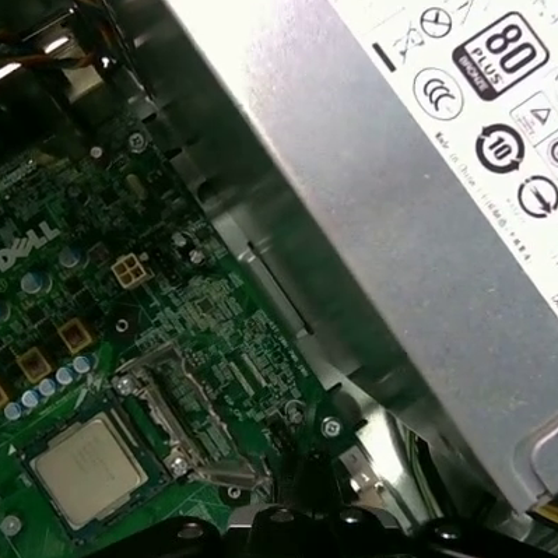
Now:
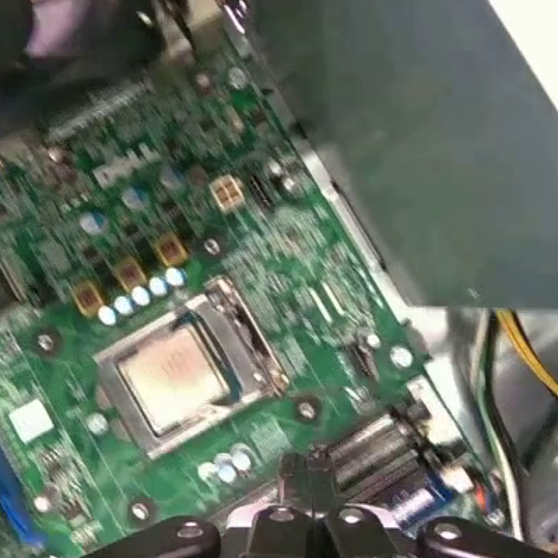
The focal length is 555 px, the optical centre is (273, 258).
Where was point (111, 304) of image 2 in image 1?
[16, 398]
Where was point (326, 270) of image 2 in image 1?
[245, 341]
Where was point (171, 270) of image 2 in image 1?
[77, 358]
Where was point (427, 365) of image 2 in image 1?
[358, 432]
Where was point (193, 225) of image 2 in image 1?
[102, 305]
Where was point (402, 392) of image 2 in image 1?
[333, 464]
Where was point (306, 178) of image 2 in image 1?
[218, 245]
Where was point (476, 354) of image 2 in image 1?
hidden
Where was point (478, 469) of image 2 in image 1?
hidden
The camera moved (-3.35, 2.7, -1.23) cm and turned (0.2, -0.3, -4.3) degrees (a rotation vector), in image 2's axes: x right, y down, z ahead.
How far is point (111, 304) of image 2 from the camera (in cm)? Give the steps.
Match in image 1: (16, 398)
Lens distortion: small
Corrected for the turn = (16, 398) rotated by (-0.2, 0.3, 4.3) degrees = (9, 380)
Parallax in x = 9 - 111 = -102 px
Pixels from centre = 9 - 273 = -264 px
Depth = (focal length * move right - pixels from centre * move ahead) / parallax = (555 * (-3.35) - (-264) * (-1.23)) / (-102) = (-1859.25 - 324.72) / (-102) = -2183.97 / (-102) = 21.4 cm
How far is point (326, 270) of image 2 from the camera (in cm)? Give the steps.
Match in image 1: (245, 341)
Lens distortion: small
Corrected for the turn = (245, 341) rotated by (-0.2, 0.3, 4.3) degrees = (242, 341)
Parallax in x = 242 - 326 = -84 px
Pixels from centre = 242 - 273 = -31 px
Depth = (focal length * move right - pixels from centre * move ahead) / parallax = (555 * (-3.35) - (-31) * (-1.23)) / (-84) = (-1859.25 - 38.13) / (-84) = -1897.38 / (-84) = 22.6 cm
